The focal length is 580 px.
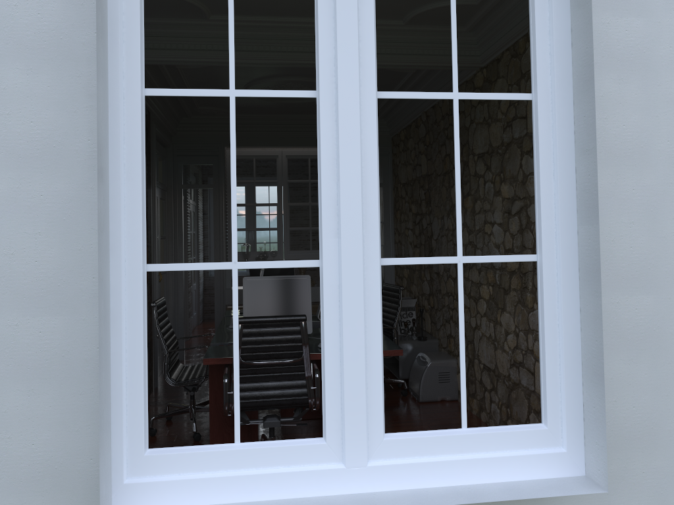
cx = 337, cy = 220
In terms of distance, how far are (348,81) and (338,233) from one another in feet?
1.60

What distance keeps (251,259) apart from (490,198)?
4.05 m

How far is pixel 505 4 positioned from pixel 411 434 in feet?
9.71

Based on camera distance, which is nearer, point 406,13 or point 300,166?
point 406,13

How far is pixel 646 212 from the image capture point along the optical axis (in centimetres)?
213

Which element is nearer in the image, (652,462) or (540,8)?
(540,8)

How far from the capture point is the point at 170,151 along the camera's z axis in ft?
23.4

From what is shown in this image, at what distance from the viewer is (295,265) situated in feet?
6.10

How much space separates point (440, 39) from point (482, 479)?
3326 mm

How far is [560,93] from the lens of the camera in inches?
76.9

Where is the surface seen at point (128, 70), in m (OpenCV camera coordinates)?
(-0.64, -0.46, 1.79)

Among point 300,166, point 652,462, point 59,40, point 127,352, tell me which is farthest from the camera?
point 300,166

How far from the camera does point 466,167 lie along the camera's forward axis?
491 cm

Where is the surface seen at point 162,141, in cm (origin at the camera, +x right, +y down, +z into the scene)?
(-200, -90, 669)

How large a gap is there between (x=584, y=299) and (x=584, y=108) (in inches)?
24.6

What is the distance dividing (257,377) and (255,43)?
234 centimetres

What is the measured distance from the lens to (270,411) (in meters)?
5.02

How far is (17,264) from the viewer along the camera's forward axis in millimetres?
1842

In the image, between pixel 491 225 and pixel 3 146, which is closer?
pixel 3 146

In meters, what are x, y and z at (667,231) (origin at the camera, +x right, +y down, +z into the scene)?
(1.21, 0.04, 2.13)

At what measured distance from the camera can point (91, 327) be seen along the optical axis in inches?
73.5

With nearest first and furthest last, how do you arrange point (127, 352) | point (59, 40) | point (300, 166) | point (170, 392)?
1. point (127, 352)
2. point (59, 40)
3. point (170, 392)
4. point (300, 166)

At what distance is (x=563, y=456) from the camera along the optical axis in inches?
75.3
